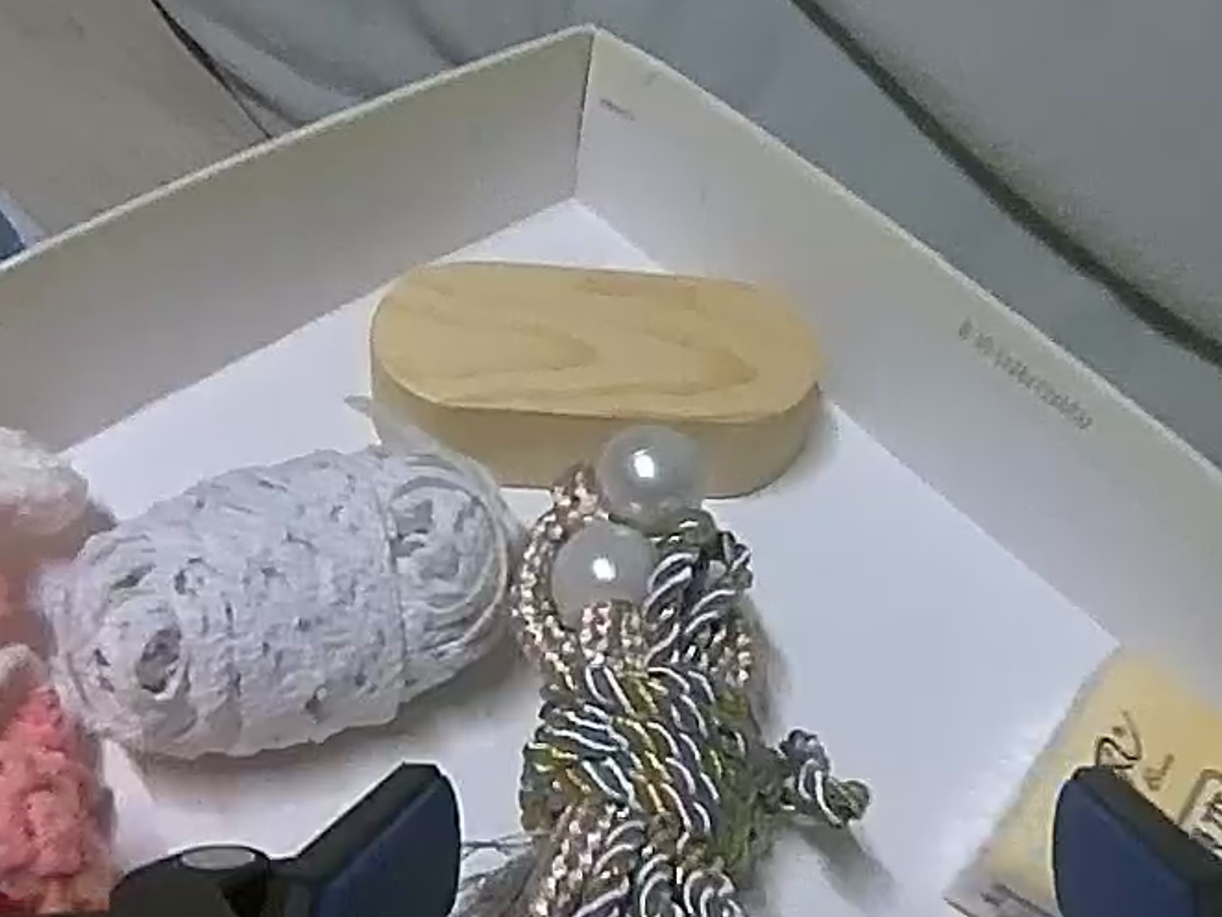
The grey crochet ball at (281, 605) — how wide is it in reality? Round it.

Around 0.04 m, I'd say.

Now find how far the grey crochet ball at (281, 605) is from the wooden oval block at (507, 363). Round it.

Estimated: 0.08 m.

Now determine: the grey crochet ball at (281, 605) or the wooden oval block, which is farther from the camera?

That's the wooden oval block.

